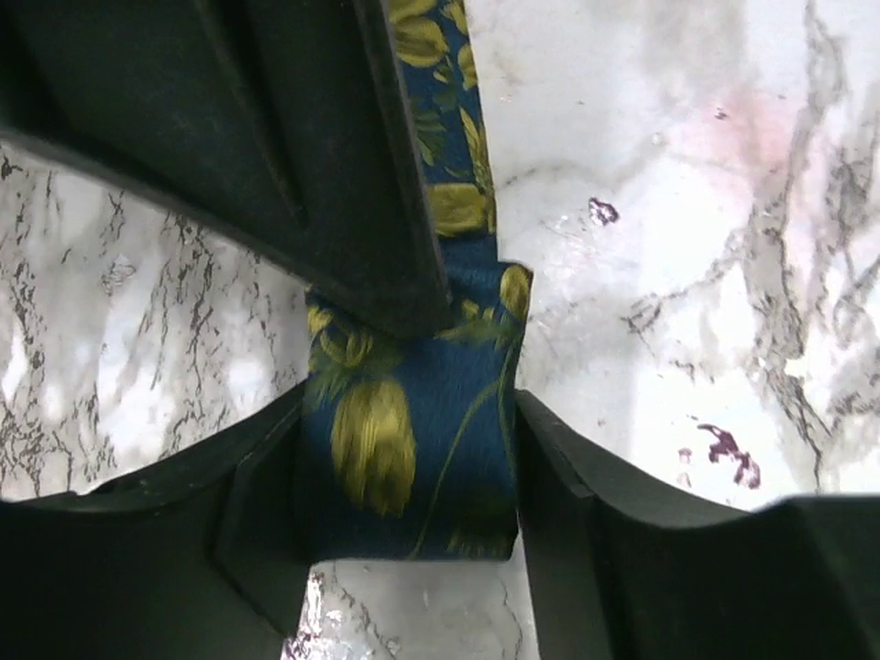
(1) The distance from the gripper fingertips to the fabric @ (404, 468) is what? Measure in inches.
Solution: 1.6 in.
